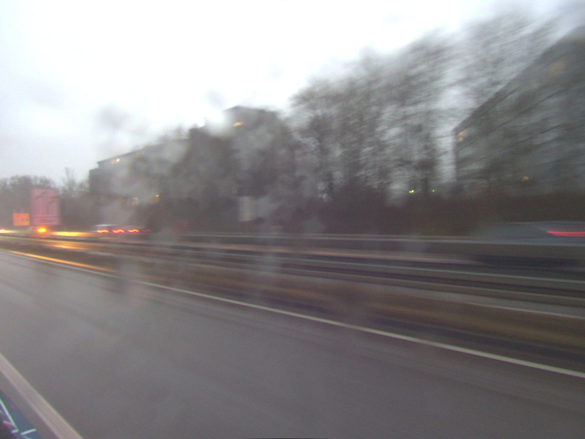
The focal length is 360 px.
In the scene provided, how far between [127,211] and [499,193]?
2245 inches

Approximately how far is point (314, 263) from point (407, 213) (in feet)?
78.6

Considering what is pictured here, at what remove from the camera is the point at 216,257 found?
892cm

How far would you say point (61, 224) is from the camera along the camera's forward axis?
2028 cm

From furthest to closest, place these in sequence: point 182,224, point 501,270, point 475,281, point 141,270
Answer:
point 182,224, point 141,270, point 501,270, point 475,281

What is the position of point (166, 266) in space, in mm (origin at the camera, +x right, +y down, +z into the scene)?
(-4209, 1538, 12154)

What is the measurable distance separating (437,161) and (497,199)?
4.40 meters

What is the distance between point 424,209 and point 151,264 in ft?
56.2

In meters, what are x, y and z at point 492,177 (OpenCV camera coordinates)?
(13.27, -2.69, 24.39)

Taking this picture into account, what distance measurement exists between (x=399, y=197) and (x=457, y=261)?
2003 cm

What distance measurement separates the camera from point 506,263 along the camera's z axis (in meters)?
5.21

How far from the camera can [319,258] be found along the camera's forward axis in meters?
7.79

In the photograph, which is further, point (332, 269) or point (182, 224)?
point (182, 224)

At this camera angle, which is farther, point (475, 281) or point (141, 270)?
point (141, 270)

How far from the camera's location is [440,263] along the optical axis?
6.18 metres

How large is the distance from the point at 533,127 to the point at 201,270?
84.4ft

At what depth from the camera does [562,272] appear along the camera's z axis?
16.5 feet

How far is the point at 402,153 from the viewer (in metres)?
29.4

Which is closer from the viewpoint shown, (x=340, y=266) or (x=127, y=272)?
(x=340, y=266)

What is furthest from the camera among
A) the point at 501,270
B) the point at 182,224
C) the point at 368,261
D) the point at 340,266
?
the point at 182,224

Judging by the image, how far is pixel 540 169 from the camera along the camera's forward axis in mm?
23070

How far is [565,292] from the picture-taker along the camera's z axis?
14.6ft

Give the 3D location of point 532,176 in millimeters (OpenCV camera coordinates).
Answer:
(15258, -2643, 23364)
